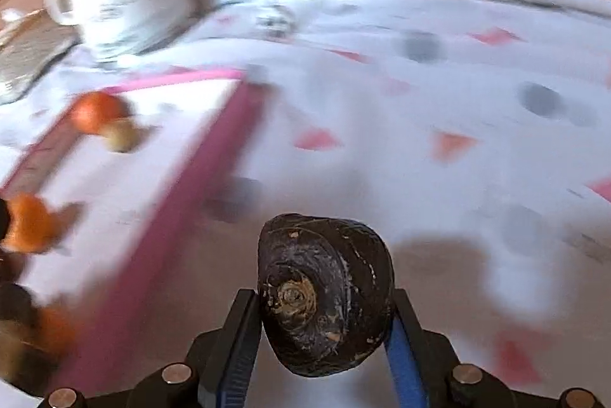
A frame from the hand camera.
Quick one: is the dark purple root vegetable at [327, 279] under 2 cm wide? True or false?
False
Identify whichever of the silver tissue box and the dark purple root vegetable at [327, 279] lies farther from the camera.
The silver tissue box
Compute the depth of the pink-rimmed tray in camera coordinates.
22.7 cm
